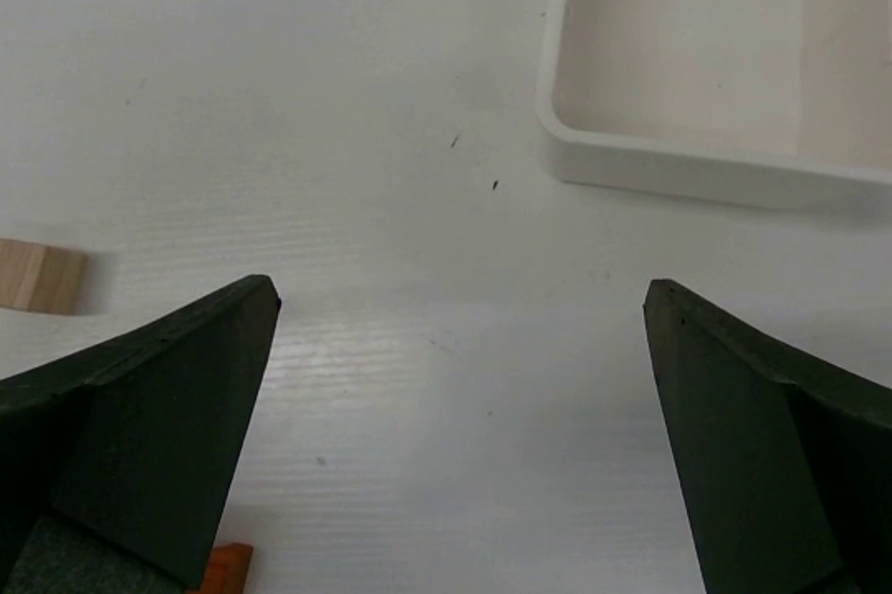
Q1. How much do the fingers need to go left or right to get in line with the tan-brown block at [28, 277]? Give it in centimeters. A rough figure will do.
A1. Close to 19 cm to the left.

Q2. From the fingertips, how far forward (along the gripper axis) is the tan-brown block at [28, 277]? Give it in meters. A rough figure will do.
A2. 0.07 m.

